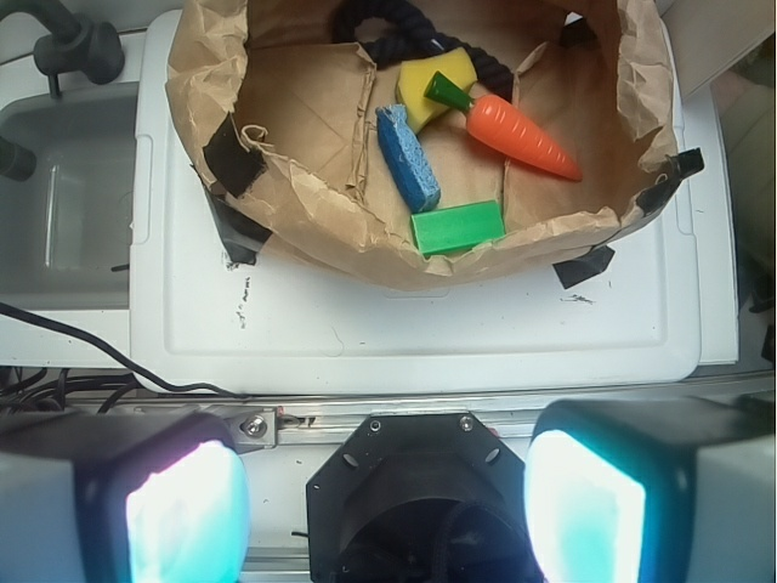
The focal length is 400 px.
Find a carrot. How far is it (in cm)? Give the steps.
Location: (521, 137)
Endpoints: (494, 149), (517, 109)
Size in pixels = √((517 − 494)² + (149 − 109)²) = 46 px
Actual size ≈ 2.8 cm
Depth = focal length × actual size ÷ size in pixels = 400 × 2.8 ÷ 46 = 24.3 cm
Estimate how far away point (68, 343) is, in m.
0.295
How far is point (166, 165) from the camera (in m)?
0.289
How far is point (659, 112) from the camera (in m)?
0.178
